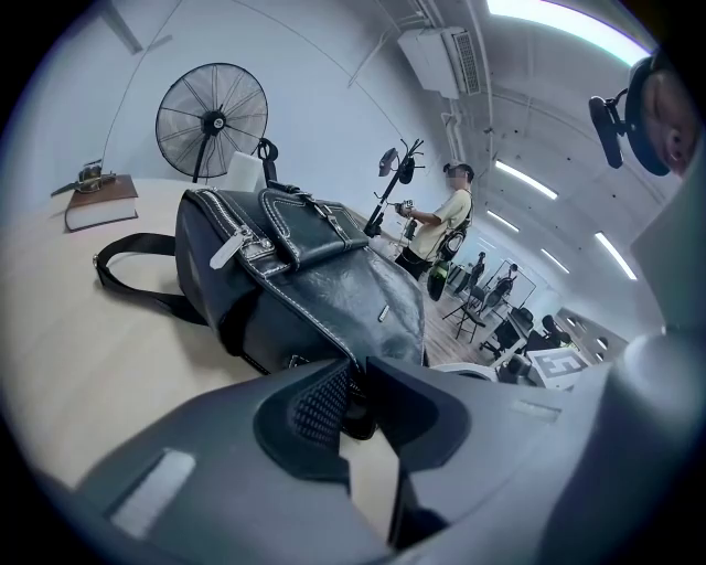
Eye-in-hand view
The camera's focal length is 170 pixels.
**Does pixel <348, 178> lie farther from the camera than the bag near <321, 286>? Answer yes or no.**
yes

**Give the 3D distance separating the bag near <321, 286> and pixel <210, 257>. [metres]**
Approximately 0.095 metres.

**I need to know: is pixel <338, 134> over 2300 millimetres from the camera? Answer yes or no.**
no

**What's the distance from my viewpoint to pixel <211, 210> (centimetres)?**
It's about 10.5 centimetres away.

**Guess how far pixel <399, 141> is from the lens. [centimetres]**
Somewhere near 207.7 centimetres.

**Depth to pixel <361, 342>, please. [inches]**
Around 5.1 inches.

